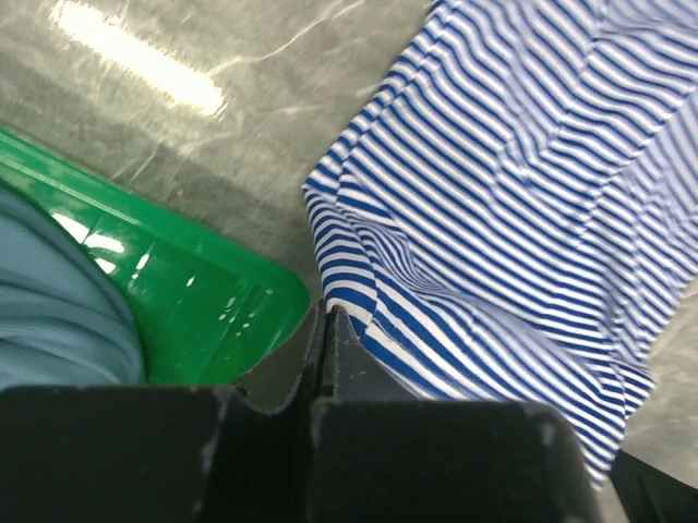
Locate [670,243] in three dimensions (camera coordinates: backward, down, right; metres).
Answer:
(-0.358, -0.018, 0.274)

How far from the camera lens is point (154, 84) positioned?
8.37 inches

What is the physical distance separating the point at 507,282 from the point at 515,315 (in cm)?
2.6

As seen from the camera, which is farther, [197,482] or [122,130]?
[122,130]

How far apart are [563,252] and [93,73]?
1.046ft

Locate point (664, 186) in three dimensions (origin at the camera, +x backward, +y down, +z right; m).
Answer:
(-0.339, -0.062, 0.255)

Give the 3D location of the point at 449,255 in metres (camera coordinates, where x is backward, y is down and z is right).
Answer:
(-0.287, -0.006, 0.069)

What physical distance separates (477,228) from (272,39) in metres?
0.173

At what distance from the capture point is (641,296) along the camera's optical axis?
13.85 inches

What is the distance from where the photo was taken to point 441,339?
0.253 meters

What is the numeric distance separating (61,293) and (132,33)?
13.0 centimetres

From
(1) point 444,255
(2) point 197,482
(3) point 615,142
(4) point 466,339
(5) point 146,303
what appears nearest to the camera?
(2) point 197,482

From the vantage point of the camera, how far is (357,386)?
80 mm

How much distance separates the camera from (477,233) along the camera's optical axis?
292mm

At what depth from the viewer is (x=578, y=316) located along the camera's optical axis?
0.331 m

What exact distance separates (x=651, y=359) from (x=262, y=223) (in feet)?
1.330

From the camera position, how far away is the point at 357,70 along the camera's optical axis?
24.5cm

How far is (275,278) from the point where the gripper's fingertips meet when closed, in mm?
59

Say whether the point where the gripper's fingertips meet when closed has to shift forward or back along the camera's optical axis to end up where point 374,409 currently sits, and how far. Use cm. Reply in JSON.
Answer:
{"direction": "back", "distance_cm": 11.7}

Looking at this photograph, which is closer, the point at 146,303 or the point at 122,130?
the point at 122,130

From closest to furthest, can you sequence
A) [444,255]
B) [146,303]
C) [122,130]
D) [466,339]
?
[122,130]
[146,303]
[466,339]
[444,255]

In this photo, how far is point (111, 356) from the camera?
0.661ft

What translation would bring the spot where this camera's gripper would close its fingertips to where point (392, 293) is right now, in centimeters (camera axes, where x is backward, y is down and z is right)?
(-9.2, -0.1, 3.1)

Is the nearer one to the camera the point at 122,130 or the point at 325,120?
the point at 122,130

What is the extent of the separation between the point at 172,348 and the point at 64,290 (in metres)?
0.068

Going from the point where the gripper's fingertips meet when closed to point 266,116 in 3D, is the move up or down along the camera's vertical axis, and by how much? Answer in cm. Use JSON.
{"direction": "up", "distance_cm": 10.0}

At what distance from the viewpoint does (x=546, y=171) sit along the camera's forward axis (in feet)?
0.988
